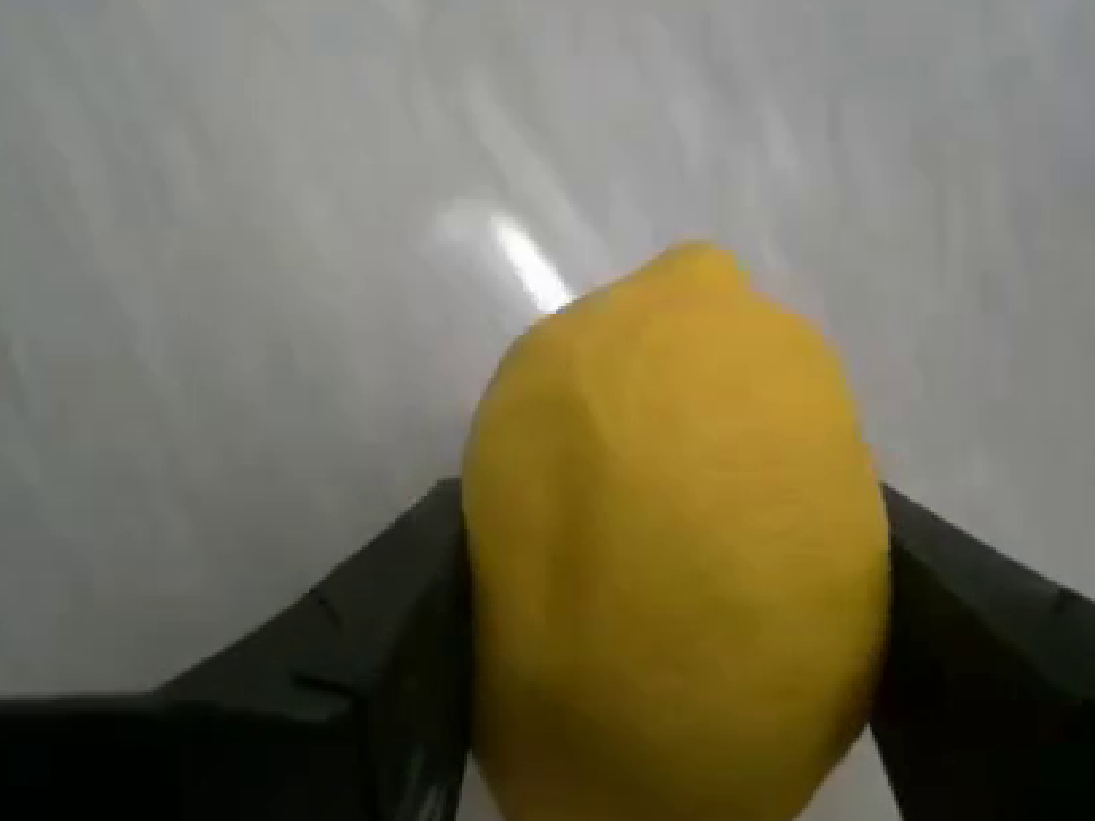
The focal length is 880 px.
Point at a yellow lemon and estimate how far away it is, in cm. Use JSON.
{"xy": [677, 524], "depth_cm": 7.6}
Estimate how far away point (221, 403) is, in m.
0.13
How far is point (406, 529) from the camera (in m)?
0.09
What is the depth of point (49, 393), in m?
0.13
